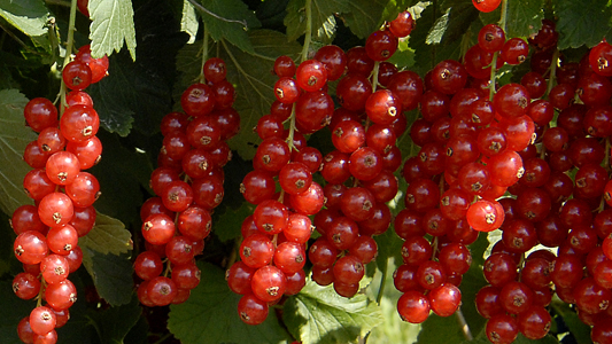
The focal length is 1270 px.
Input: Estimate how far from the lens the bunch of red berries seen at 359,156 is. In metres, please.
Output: The camera is 0.399 m from the bunch of red berries seen at 359,156.
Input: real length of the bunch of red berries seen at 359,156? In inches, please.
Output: It comes to about 3.6 in.
